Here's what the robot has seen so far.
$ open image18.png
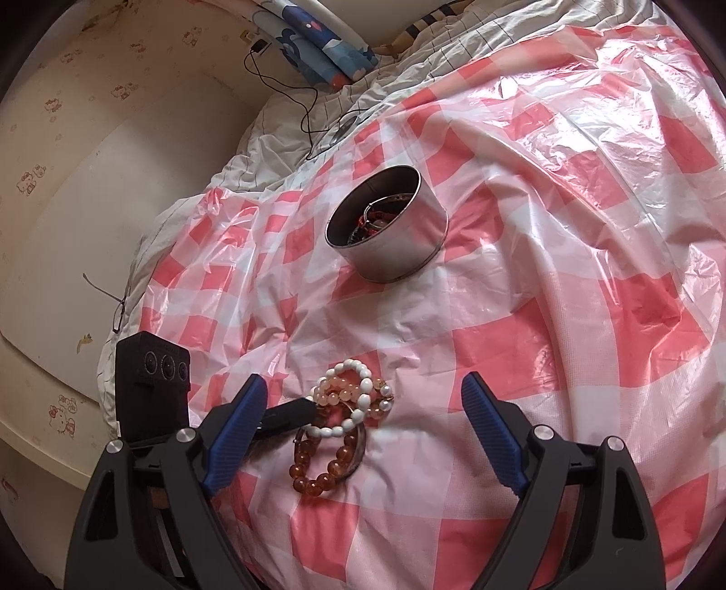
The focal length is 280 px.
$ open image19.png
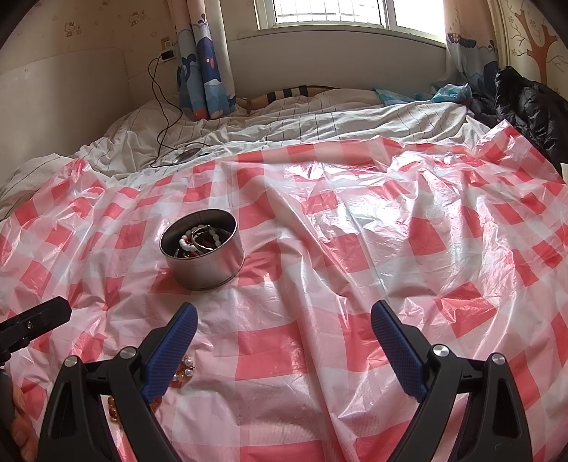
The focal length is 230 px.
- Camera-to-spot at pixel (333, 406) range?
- Approximately 115 mm.
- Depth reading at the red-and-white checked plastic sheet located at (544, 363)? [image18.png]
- Approximately 108 mm.
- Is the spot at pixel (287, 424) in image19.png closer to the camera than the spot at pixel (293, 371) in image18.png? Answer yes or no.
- Yes.
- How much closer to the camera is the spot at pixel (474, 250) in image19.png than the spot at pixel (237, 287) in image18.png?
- 240 mm.
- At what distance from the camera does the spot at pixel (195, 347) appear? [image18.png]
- Approximately 369 mm.
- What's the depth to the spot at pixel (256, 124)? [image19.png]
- Approximately 782 mm.
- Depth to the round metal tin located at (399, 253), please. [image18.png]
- Approximately 208 mm.
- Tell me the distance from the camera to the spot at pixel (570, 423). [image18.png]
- Approximately 81 mm.
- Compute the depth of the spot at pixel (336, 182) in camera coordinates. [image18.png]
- Approximately 395 mm.
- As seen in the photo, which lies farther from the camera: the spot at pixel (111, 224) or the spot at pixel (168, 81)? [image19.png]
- The spot at pixel (168, 81).
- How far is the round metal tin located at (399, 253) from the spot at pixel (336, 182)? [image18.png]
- Approximately 249 mm.
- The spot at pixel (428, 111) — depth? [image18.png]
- Approximately 298 mm.
